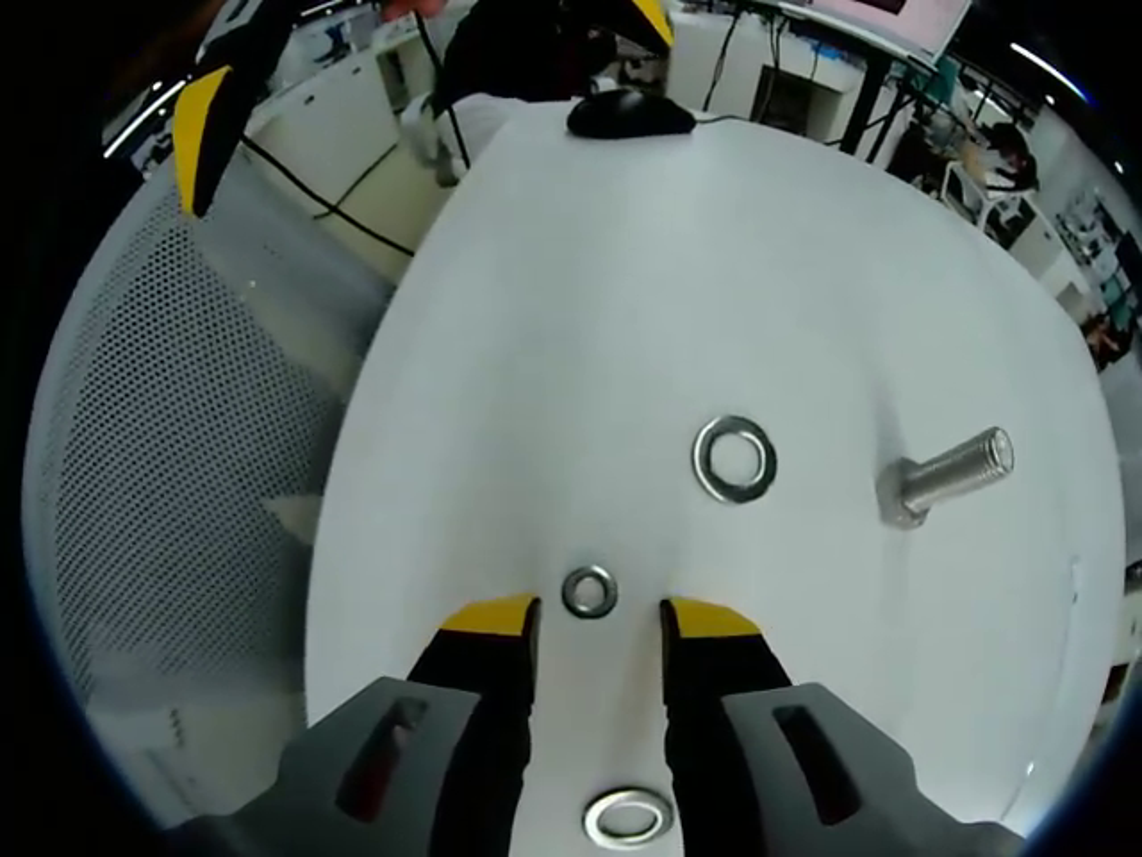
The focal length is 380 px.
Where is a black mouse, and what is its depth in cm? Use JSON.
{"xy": [616, 115], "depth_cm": 21.8}
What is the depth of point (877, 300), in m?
0.172
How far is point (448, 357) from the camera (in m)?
0.159
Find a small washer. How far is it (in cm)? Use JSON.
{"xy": [593, 572], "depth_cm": 12.6}
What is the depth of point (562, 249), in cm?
18.2
